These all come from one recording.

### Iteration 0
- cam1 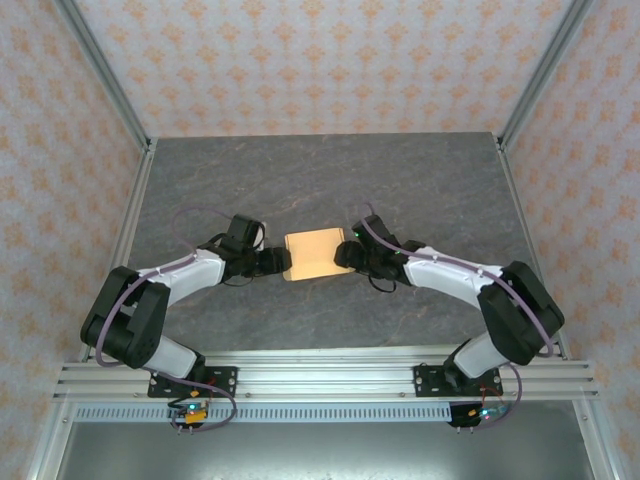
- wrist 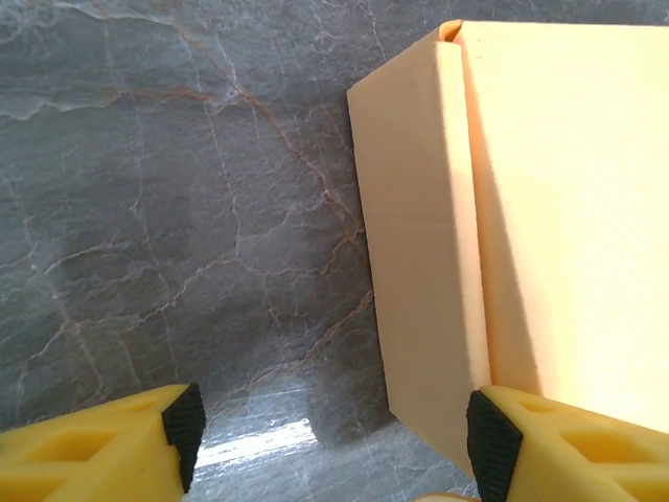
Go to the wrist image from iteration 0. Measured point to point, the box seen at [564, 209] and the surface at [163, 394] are 9.5 cm apart.
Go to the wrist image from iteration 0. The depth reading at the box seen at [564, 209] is 9.1 cm.

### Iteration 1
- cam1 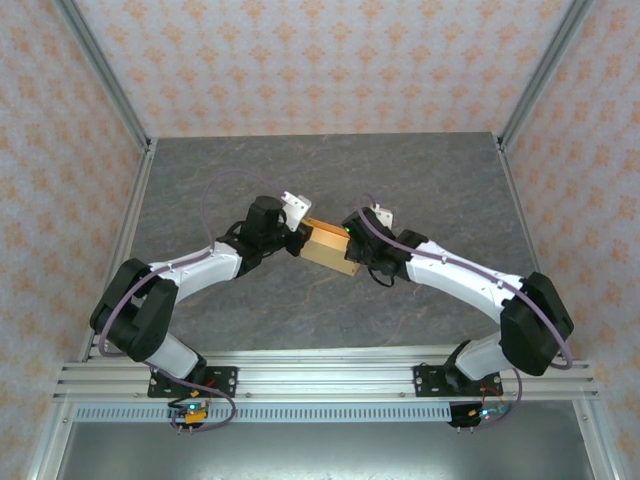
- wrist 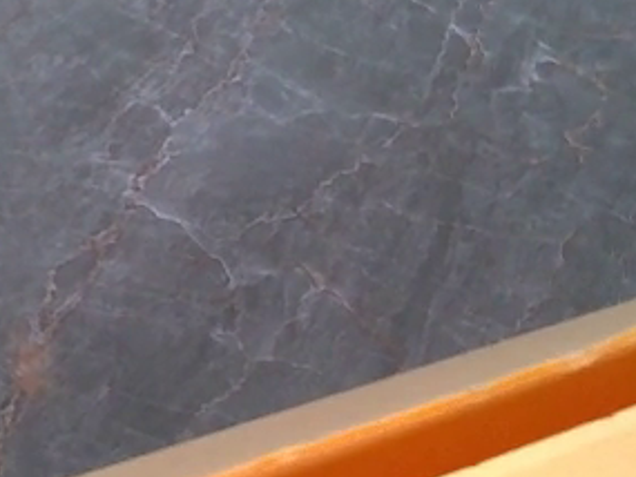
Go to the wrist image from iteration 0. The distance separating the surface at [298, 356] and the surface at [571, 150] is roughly 8.7 cm.
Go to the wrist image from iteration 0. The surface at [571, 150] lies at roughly 9.2 cm from the camera.
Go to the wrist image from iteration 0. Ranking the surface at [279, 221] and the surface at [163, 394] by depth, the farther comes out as the surface at [279, 221].
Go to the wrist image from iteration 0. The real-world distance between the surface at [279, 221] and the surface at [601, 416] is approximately 8.3 cm.
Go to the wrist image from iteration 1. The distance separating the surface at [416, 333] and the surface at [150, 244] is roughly 8.0 cm.
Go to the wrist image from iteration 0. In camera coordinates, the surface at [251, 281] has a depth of 11.1 cm.
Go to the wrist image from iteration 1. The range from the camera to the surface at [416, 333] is 25.4 cm.
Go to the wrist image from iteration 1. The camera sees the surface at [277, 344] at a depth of 24.2 cm.
